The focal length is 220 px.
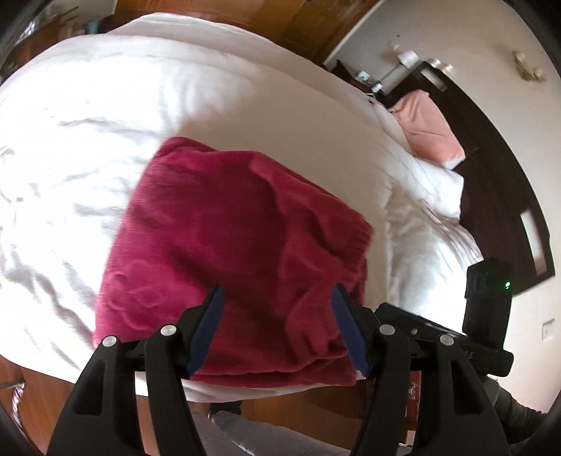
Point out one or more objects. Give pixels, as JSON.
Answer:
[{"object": "white bed", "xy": [105, 122]}, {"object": "folded crimson fleece pants", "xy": [231, 241]}]

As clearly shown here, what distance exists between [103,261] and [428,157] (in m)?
1.418

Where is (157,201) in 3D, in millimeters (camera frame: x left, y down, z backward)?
(124, -30, -196)

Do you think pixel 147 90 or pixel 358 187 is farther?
pixel 358 187

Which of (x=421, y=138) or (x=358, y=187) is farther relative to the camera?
(x=421, y=138)

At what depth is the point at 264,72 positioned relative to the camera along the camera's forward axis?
0.470 metres

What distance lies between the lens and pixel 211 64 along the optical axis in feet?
1.335

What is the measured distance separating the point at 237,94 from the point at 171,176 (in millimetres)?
312

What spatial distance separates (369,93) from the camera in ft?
4.528

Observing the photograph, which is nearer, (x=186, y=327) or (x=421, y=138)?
(x=186, y=327)

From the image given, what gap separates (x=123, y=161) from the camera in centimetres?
24.5

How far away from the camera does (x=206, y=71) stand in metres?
0.395

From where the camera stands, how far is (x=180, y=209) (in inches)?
7.70

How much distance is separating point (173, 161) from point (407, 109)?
1.536 m

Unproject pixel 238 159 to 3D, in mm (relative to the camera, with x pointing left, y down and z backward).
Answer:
(45, -80, -230)

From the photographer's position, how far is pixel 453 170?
881mm

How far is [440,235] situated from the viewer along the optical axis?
51.7 centimetres

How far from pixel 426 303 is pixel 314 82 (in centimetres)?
116.0
